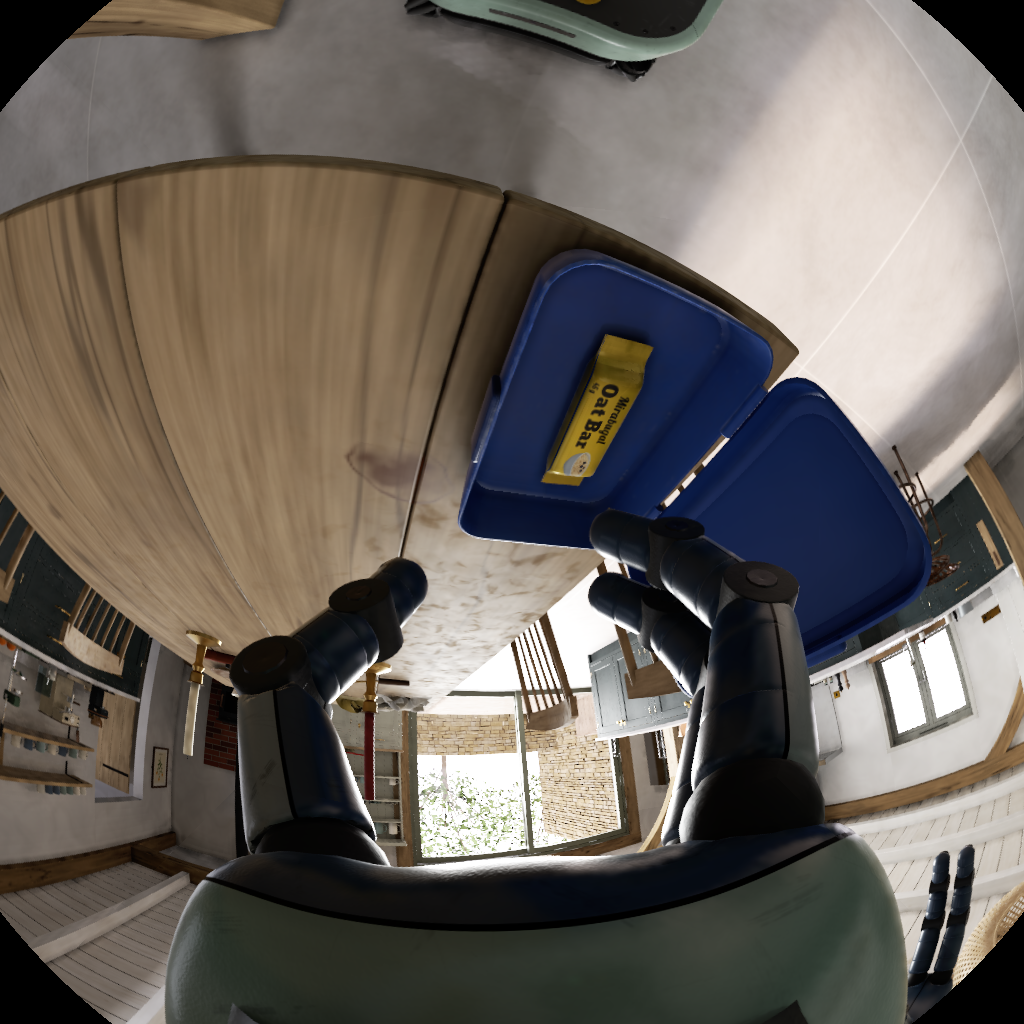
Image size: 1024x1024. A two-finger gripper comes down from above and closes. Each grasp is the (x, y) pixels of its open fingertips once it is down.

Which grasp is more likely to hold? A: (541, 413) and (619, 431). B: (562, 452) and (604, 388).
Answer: A

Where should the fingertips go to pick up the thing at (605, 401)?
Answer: [[537, 405], [634, 415]]

